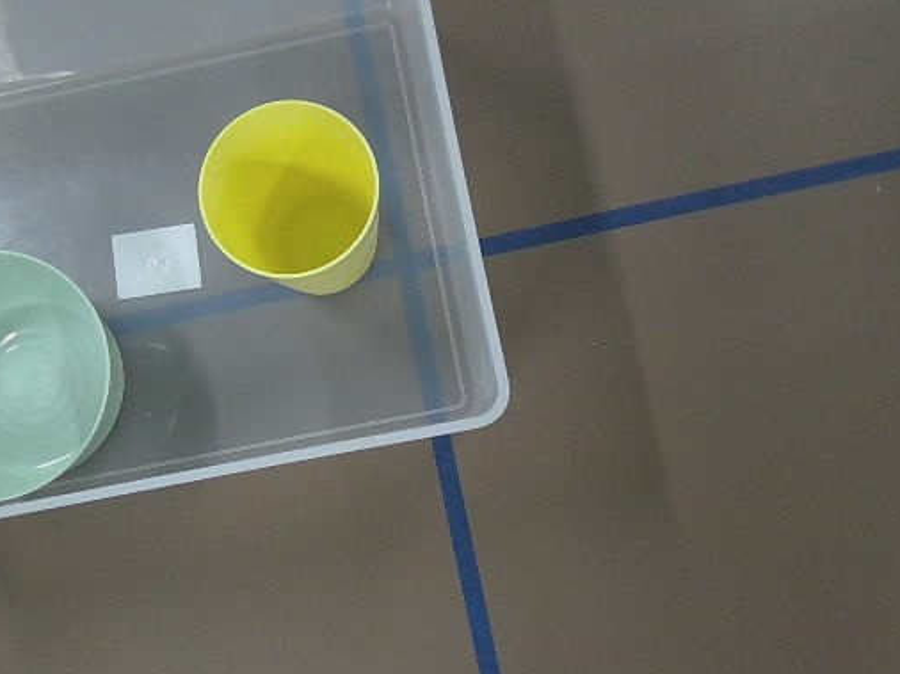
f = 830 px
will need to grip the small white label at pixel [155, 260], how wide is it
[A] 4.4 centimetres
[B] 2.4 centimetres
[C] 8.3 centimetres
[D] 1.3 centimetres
[A] 4.4 centimetres
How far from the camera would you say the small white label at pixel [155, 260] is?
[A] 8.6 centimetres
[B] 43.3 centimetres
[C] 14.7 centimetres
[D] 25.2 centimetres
[B] 43.3 centimetres
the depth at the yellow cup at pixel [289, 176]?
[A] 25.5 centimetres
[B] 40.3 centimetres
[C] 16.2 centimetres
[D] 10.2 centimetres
[B] 40.3 centimetres
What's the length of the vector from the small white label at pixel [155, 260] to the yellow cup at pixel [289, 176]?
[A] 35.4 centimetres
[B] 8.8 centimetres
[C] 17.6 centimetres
[B] 8.8 centimetres
